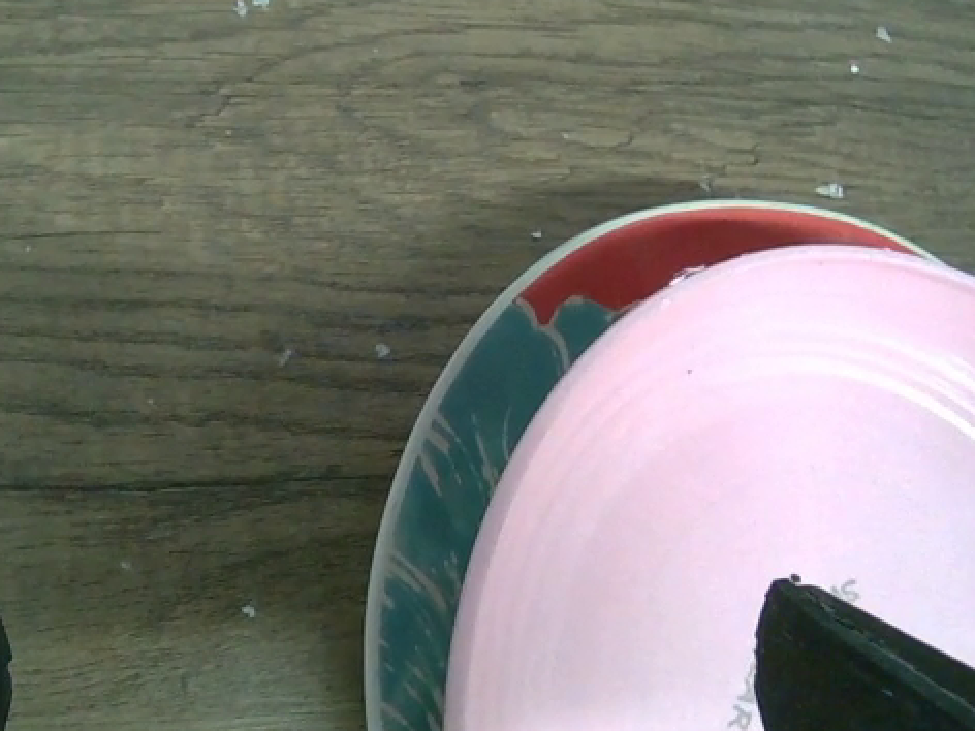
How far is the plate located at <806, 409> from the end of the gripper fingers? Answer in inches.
approximately 5.2 in
